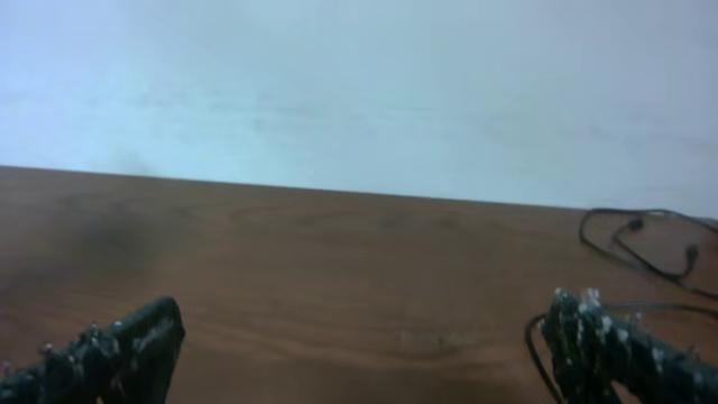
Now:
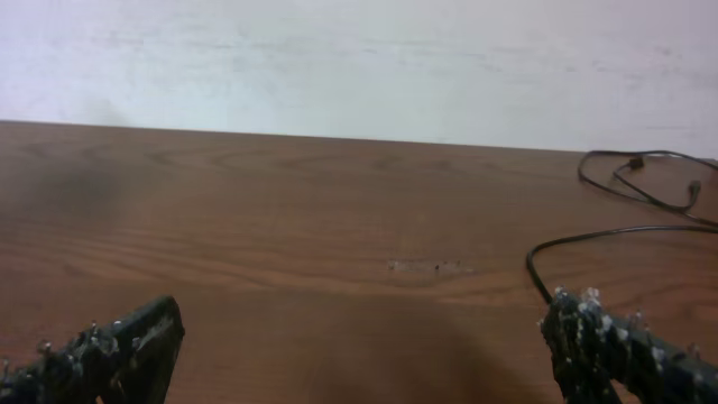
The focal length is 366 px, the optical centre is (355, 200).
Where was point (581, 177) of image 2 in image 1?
[582, 239]
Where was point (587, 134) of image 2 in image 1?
[588, 192]
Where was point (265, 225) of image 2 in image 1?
[281, 288]
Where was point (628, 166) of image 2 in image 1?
[628, 227]
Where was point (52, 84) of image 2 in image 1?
[84, 136]
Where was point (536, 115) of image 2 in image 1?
[539, 174]
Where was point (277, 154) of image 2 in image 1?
[292, 208]
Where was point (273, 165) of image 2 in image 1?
[287, 221]
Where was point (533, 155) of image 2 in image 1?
[536, 212]
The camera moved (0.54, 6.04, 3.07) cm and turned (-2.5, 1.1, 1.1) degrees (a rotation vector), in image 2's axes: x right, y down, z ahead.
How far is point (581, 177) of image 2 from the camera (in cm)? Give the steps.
In image 1: (582, 239)
Lens distortion: small
With the camera's turn undone = (582, 239) rotated by (2.5, -1.1, -1.1) degrees = (572, 218)
Parallax in y = 218 − 177 = 41 px
Pixels from centre = 218 − 200 = 18 px
Depth = (focal length × move down − pixels from centre × move ahead) ÷ parallax = (366 × 6.04 − 18 × 3.07) ÷ 41 = (2210.64 − 55.26) ÷ 41 = 2155.38 ÷ 41 = 52.6 cm
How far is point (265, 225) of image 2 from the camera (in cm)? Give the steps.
In image 1: (281, 288)
Lens distortion: small
With the camera's turn undone = (281, 288) rotated by (2.5, -1.1, -1.1) degrees = (276, 273)
Parallax in y = 273 − 225 = 48 px
Pixels from centre = 273 − 200 = 73 px
Depth = (focal length × move down − pixels from centre × move ahead) ÷ parallax = (366 × 6.04 − 73 × 3.07) ÷ 48 = (2210.64 − 224.11) ÷ 48 = 1986.53 ÷ 48 = 41.4 cm
